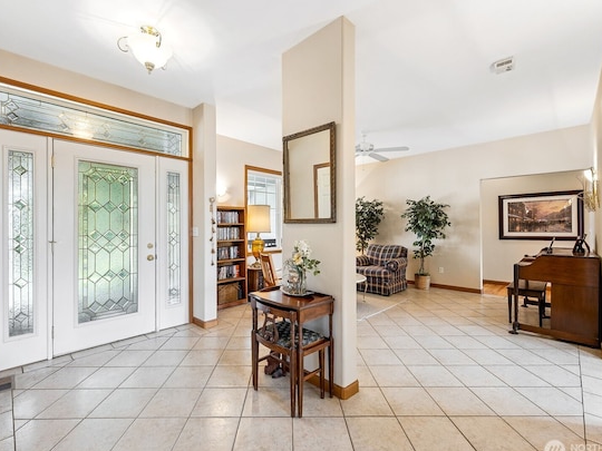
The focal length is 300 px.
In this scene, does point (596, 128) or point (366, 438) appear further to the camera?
point (596, 128)

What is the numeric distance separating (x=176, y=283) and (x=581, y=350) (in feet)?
14.5

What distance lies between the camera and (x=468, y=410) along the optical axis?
2061mm

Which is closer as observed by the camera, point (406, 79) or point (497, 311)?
point (406, 79)

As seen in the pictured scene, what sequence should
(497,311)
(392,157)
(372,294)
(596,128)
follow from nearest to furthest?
(596,128)
(497,311)
(372,294)
(392,157)

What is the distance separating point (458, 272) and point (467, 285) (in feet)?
0.92

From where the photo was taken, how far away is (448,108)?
3962 millimetres

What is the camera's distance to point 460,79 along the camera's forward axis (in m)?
3.20

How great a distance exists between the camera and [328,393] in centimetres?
224

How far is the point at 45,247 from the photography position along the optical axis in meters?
2.69

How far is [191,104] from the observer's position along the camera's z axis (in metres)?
3.69

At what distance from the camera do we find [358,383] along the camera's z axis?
2335 millimetres

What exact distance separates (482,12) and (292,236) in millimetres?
2162

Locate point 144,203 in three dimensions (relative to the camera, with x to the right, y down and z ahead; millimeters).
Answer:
(-1790, -253, 3351)

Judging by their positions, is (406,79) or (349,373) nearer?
(349,373)

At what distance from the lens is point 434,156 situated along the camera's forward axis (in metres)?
6.13

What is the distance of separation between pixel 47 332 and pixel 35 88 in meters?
2.26

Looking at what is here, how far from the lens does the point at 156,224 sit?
3.45m

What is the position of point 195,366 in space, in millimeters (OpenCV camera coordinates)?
(-948, 1267, 2634)

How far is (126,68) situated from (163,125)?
801 millimetres

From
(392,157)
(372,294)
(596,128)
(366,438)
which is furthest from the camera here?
(392,157)

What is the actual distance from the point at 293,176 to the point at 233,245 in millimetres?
2675

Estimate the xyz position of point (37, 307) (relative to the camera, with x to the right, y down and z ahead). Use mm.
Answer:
(-2416, 755, 2642)
